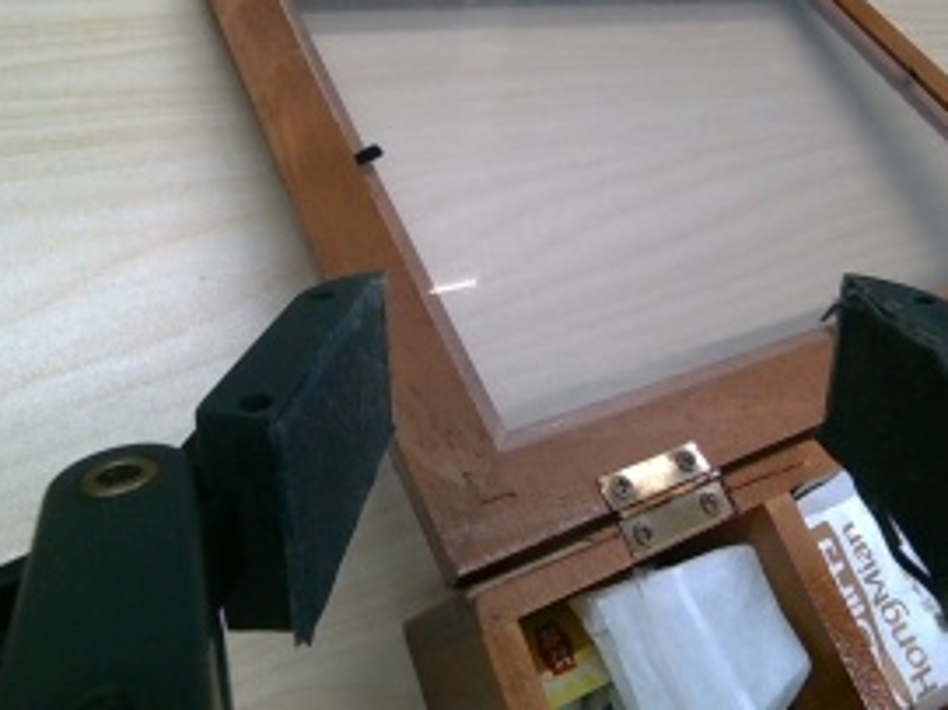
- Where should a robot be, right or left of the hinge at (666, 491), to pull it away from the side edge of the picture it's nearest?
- Left
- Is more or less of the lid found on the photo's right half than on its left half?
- More
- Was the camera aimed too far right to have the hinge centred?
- No
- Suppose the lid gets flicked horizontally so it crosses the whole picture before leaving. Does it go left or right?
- Left
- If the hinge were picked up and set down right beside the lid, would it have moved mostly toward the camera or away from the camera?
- Away from the camera
